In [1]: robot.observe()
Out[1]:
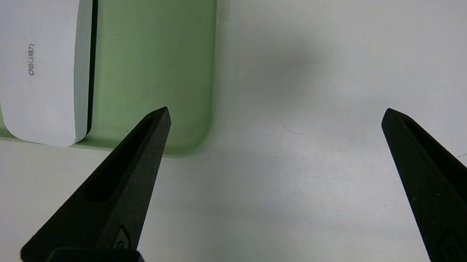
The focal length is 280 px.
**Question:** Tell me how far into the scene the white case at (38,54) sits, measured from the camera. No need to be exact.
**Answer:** Looks like 21cm.

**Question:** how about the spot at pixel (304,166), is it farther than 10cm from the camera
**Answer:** yes

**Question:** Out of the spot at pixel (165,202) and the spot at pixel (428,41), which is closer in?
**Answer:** The spot at pixel (428,41) is in front.

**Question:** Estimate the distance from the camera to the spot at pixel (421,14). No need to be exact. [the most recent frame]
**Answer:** Maybe 20cm.

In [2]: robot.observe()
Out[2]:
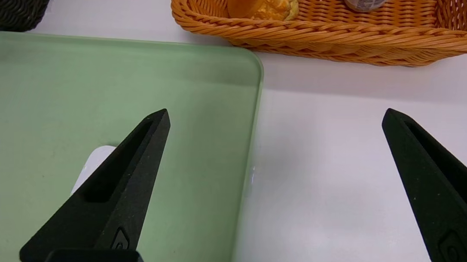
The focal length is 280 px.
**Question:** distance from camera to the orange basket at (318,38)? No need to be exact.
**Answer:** Estimated at 22cm.

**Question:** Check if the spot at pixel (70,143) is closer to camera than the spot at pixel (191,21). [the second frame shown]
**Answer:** no

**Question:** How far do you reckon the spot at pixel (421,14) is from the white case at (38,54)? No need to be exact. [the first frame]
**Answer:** The distance is about 28cm.

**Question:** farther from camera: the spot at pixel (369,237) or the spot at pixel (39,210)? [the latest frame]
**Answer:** It would be the spot at pixel (39,210).

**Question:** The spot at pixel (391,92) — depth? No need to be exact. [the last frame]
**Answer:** Approximately 29cm.

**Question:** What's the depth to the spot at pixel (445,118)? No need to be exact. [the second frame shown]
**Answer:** 27cm or so.

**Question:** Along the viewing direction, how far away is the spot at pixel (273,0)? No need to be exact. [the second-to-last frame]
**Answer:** It's about 21cm away.

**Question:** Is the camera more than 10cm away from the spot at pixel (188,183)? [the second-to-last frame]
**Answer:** yes

